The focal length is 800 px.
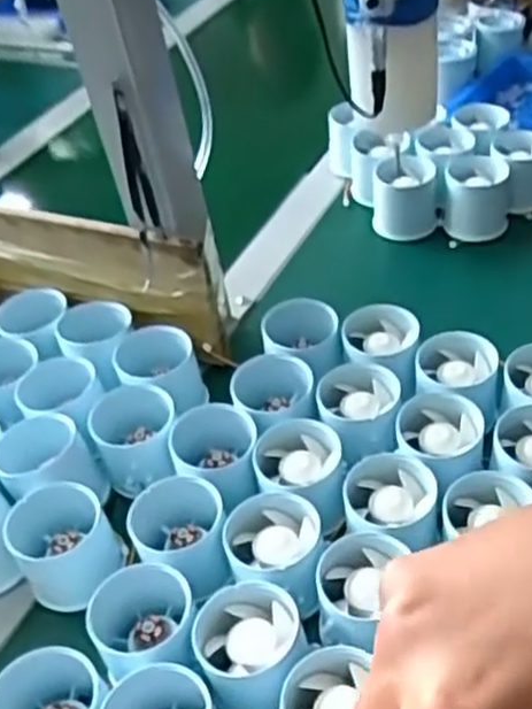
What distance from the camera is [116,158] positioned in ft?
1.67

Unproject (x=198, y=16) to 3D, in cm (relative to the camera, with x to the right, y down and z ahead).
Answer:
(-11.4, -60.4, 150.9)

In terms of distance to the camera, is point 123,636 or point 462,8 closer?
point 123,636

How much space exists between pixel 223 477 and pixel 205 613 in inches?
3.42

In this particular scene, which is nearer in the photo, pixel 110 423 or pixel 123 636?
pixel 123 636

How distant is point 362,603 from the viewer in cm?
39.7

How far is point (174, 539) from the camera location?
455 mm

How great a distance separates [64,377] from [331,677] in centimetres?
28.2

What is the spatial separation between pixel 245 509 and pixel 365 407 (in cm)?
10.2

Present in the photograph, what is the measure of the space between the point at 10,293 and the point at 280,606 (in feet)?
1.22

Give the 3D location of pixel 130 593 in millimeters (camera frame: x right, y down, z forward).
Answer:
(-71, 128, 430)

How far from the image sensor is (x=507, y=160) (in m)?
0.67

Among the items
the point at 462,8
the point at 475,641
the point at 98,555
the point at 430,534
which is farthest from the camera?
the point at 462,8

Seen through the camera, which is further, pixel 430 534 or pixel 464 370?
pixel 464 370

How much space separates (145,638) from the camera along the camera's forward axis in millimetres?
413

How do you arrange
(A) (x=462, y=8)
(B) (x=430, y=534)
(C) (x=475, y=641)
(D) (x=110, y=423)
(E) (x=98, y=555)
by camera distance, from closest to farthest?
(C) (x=475, y=641) → (B) (x=430, y=534) → (E) (x=98, y=555) → (D) (x=110, y=423) → (A) (x=462, y=8)

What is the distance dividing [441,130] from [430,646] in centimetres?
61.4

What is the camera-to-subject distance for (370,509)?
17.34 inches

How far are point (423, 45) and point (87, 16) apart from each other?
0.19 meters

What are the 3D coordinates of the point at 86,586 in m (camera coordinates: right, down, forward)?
(-0.101, 0.134, 0.467)

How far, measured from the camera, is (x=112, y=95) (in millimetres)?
483

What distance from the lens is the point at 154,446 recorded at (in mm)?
494

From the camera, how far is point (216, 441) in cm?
51.3
